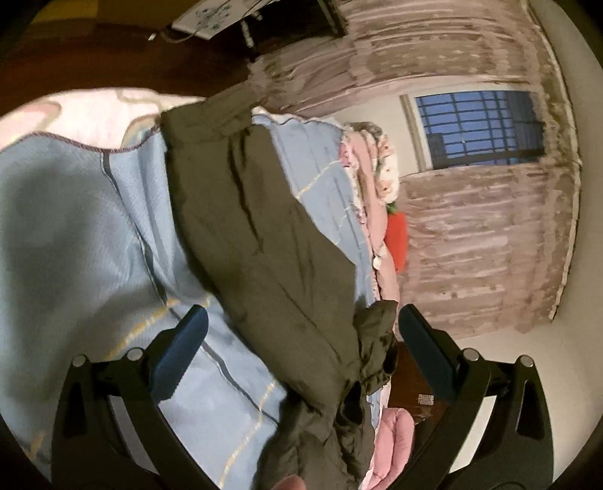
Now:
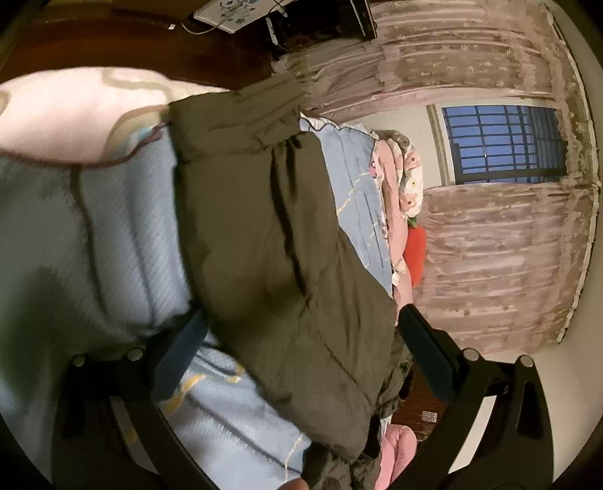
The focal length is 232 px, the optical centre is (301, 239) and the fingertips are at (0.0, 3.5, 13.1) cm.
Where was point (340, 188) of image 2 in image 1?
[303, 172]
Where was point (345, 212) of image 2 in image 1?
[309, 193]
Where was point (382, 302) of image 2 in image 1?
[341, 263]
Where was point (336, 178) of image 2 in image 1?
[299, 164]
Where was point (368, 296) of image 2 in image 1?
[322, 254]
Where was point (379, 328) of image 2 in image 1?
[337, 283]
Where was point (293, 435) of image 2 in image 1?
[262, 374]
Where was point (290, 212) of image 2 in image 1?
[242, 180]
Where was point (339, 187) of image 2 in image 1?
[302, 172]
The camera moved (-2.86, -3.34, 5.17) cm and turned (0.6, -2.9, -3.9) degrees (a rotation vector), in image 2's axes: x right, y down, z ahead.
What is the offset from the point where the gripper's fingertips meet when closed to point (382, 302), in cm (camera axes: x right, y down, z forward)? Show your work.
In image 1: (341, 263)
Lens distortion: too large to triangulate
Depth by eye ≈ 24.6 cm
Right of the camera ≈ 9.2 cm
Down from the camera ≈ 7.2 cm
From the fingertips = (right, down, depth) - fingertips = (9.2, 7.2, 24.6) - (0.0, 3.5, 13.1) = (9.2, 3.7, 11.5) cm
Between the fingers? no
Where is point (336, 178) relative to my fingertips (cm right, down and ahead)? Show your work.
In image 1: (299, 164)
Lens distortion: too large to triangulate
Depth by eye ≈ 33.6 cm
Right of the camera ≈ 5.2 cm
Down from the camera ≈ -9.1 cm
From the fingertips = (right, down, depth) - fingertips = (5.2, -9.1, 33.6) - (0.0, 3.5, 13.1) = (5.2, -12.6, 20.5) cm
Between the fingers? no
